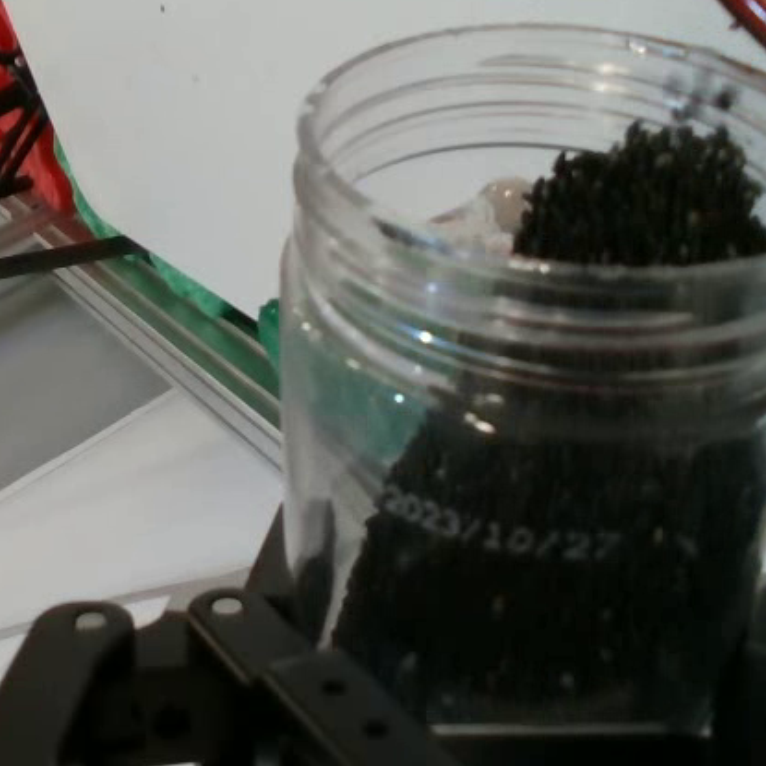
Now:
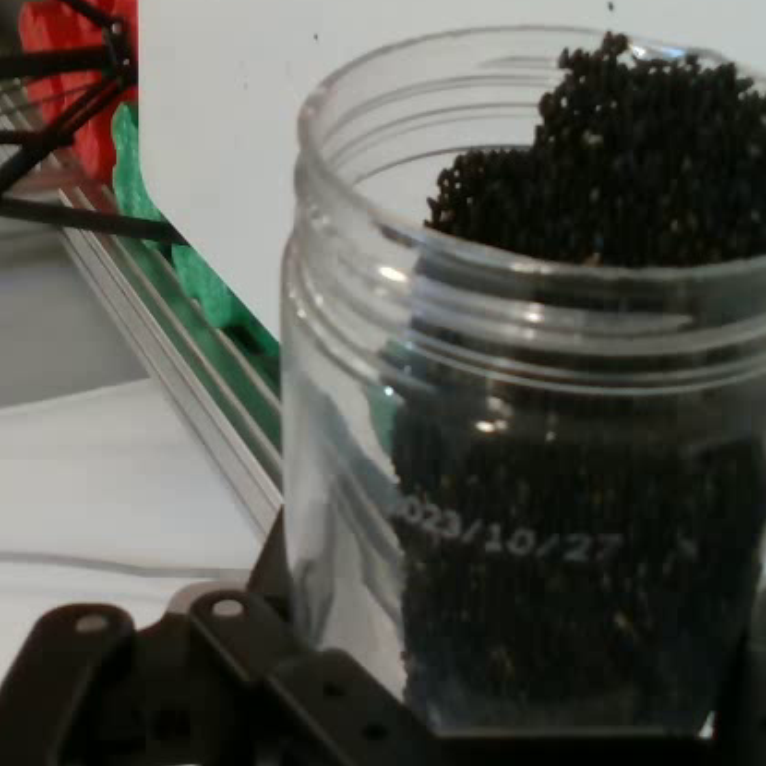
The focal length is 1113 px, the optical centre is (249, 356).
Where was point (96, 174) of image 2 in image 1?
[62, 206]
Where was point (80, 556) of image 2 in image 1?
[151, 588]
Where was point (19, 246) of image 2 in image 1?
[16, 301]
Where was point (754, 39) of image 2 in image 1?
out of view
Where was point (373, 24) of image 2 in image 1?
out of view
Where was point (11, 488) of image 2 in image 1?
[69, 542]
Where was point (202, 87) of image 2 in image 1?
[97, 95]
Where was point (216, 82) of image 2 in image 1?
[106, 85]
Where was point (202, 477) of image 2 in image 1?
[249, 469]
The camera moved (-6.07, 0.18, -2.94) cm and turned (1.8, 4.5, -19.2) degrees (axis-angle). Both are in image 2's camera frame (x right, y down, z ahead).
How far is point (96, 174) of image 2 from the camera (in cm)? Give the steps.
Match in image 1: (62, 206)
Lens distortion: small
Without the rotation = (62, 206) rotated by (-1.8, -4.5, 19.2) degrees = (28, 171)
Disparity in x = 28 - 96 = -68 px
Pixels from centre = 28 - 249 = -221 px
Depth = (focal length * move right - pixels from centre * move ahead) / disparity = (1113 * (-6.07) - (-221) * (-2.94)) / (-68) = (-6755.91 - 649.74) / (-68) = -7405.65 / (-68) = 108.9 cm
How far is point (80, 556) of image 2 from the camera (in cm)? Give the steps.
Match in image 1: (151, 588)
Lens distortion: small
Without the rotation = (151, 588) rotated by (-1.8, -4.5, 19.2) degrees = (-16, 566)
Disparity in x = -16 - 80 = -96 px
Pixels from centre = -16 - 249 = -265 px
Depth = (focal length * move right - pixels from centre * move ahead) / disparity = (1113 * (-6.07) - (-265) * (-2.94)) / (-96) = (-6755.91 - 779.1) / (-96) = -7535.01 / (-96) = 78.5 cm
